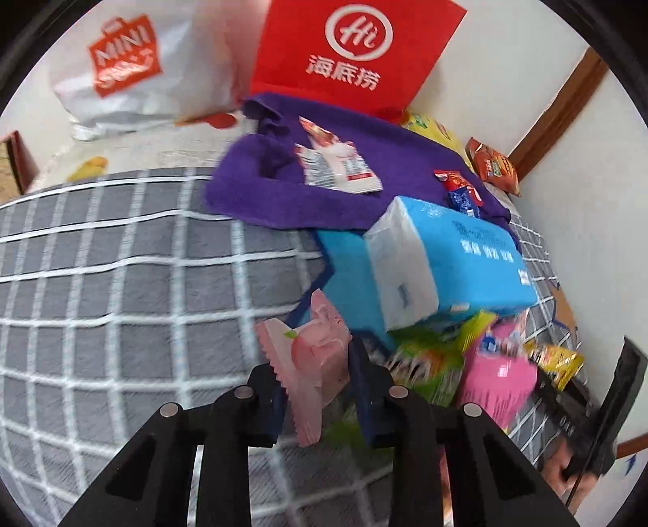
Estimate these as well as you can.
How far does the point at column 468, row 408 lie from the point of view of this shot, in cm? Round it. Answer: From the lens, the point at column 468, row 408 is about 6 cm away.
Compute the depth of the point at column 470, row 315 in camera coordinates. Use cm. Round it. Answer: The point at column 470, row 315 is at a depth of 14 cm.
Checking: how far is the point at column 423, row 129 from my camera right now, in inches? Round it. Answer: The camera is separated from the point at column 423, row 129 by 13 in.
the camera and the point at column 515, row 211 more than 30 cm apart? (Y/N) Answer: Y.
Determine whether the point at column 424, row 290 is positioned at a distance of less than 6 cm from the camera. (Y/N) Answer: N.
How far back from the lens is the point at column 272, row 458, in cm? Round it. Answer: The point at column 272, row 458 is at a depth of 11 cm.
